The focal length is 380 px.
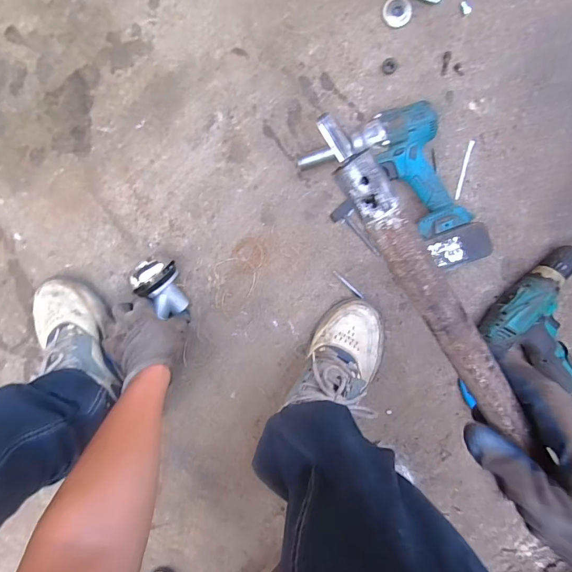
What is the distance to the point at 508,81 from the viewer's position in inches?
22.94

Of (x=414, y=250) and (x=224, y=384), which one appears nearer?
(x=414, y=250)

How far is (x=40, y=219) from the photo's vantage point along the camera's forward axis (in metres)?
0.596

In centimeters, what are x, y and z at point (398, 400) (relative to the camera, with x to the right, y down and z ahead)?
(18.0, 18.4, 59.7)

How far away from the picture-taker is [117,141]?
58.6cm

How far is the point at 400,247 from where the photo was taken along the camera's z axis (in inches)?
8.74

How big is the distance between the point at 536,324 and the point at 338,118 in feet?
1.386

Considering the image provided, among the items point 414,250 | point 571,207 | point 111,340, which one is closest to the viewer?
point 414,250

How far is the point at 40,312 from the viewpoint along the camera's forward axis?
1.855 feet

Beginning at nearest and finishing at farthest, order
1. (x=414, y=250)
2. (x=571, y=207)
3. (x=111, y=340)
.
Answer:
(x=414, y=250) < (x=111, y=340) < (x=571, y=207)

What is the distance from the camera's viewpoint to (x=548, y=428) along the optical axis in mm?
233

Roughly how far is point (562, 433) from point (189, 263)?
51.4 centimetres

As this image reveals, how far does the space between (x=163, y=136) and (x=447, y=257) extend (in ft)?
1.503

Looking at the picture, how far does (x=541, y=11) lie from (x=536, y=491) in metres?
0.686

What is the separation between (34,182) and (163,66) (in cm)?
26.7

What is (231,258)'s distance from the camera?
60.2cm

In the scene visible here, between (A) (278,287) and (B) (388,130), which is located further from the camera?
(A) (278,287)

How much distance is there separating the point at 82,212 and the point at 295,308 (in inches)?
14.52

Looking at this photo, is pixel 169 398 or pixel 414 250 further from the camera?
pixel 169 398

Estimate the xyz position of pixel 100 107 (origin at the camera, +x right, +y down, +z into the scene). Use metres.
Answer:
(-0.282, -0.271, 0.577)

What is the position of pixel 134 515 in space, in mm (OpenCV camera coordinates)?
(-135, 205, 334)

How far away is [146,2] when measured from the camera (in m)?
0.559

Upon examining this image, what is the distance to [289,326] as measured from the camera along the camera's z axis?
594 mm
